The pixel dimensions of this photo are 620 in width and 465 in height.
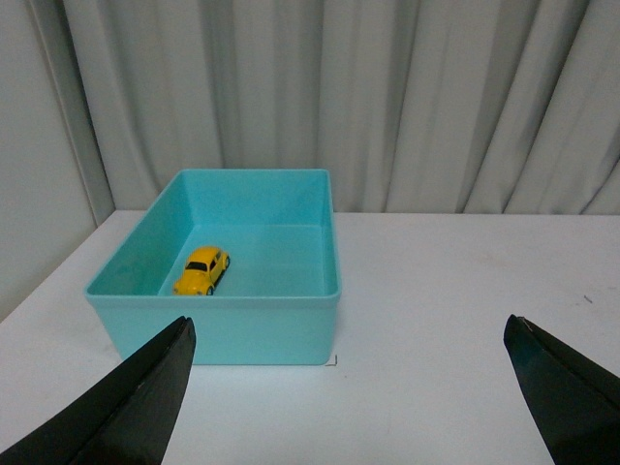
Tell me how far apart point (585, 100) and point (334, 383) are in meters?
0.55

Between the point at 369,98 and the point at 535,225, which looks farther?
the point at 535,225

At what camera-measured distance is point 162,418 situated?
0.08 meters

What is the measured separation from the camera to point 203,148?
0.61m

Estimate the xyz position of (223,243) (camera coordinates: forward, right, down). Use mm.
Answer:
(610, -136, 9)

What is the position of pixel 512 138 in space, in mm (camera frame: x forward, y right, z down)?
(609, 323, -159)

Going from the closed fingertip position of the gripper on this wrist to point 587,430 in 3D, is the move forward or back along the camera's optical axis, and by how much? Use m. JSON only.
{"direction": "back", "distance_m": 0.026}

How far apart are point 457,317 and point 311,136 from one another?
343 millimetres

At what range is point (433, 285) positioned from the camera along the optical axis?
1.733ft

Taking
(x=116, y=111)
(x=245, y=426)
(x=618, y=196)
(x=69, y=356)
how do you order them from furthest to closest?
(x=618, y=196)
(x=116, y=111)
(x=69, y=356)
(x=245, y=426)

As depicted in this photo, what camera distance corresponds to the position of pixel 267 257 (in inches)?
22.73

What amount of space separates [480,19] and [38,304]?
688 mm

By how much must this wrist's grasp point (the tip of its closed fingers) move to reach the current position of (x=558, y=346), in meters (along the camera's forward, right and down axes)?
(-0.016, 0.047, 0.003)

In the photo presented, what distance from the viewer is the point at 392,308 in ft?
1.59

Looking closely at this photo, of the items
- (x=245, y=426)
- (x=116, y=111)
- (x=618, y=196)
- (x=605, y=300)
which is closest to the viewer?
(x=245, y=426)

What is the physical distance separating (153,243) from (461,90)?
48.7 centimetres

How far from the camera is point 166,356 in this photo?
8.3cm

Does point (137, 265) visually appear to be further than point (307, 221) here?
No

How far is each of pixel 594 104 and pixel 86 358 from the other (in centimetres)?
76.2

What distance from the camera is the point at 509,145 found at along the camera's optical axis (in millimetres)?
616

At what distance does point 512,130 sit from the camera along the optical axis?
601mm

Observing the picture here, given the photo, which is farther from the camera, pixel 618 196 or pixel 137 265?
pixel 618 196

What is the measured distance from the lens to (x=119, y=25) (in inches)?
20.94

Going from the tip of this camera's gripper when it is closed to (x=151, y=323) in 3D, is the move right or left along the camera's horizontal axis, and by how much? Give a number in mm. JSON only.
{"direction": "left", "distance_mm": 156}

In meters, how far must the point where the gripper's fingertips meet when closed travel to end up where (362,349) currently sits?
0.34

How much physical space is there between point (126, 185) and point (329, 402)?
0.50 meters

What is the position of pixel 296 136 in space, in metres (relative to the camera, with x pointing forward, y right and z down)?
(0.611, -0.020, -0.161)
